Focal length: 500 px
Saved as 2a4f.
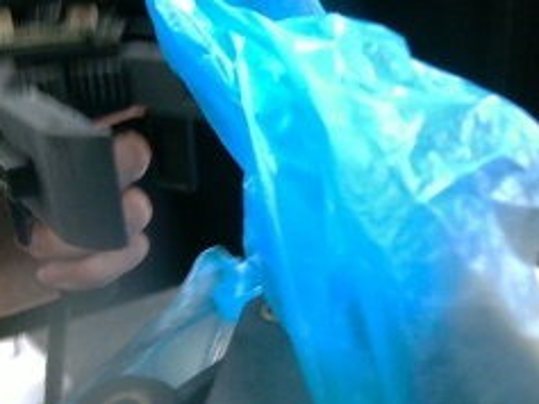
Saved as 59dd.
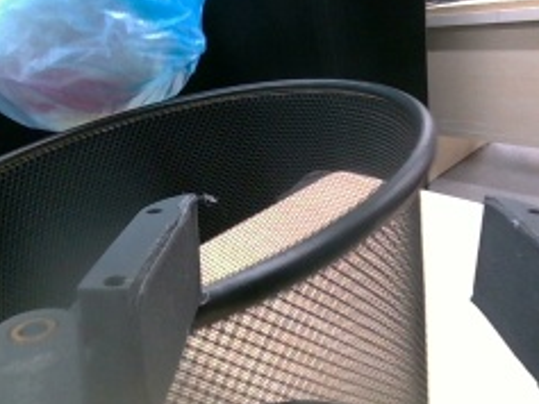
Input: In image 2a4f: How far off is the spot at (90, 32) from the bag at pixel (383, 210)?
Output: 137 mm
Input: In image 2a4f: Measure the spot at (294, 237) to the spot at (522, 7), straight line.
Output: 1705 mm
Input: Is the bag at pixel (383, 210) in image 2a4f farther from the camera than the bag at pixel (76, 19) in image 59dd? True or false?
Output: False
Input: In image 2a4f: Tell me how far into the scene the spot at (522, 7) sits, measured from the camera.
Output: 1463 mm
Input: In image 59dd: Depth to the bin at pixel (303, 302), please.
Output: 114 mm
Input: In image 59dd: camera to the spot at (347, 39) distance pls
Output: 1725 mm
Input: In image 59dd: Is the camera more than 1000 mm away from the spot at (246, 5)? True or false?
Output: True
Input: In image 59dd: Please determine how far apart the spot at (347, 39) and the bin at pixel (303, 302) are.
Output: 1738 mm
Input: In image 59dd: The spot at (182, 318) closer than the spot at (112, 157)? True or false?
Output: True
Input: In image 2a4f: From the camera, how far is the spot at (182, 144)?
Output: 193 mm
